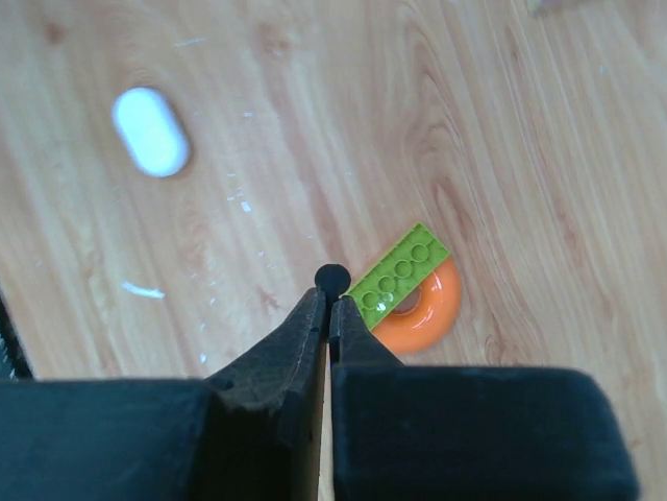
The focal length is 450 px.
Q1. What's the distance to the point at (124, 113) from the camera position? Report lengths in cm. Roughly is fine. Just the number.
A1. 33

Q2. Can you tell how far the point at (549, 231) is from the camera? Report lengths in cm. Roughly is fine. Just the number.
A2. 34

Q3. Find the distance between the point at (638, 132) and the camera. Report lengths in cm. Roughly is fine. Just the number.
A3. 33

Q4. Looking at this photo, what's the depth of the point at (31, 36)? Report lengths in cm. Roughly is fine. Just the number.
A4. 35

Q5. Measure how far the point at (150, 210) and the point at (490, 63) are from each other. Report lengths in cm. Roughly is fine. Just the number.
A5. 28

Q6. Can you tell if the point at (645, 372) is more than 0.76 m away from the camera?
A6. no

